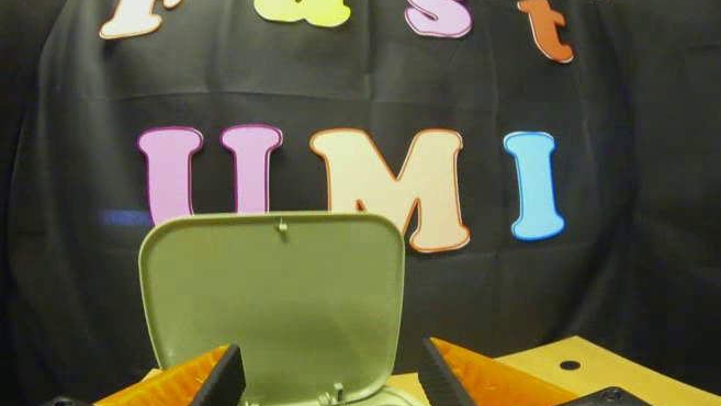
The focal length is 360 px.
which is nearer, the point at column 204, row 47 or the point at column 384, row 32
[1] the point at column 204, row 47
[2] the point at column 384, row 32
1
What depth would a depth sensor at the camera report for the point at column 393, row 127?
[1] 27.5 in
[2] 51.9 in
1
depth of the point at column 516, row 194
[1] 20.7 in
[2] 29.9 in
2
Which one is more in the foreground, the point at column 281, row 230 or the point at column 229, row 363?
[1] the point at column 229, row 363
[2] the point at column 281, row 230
1
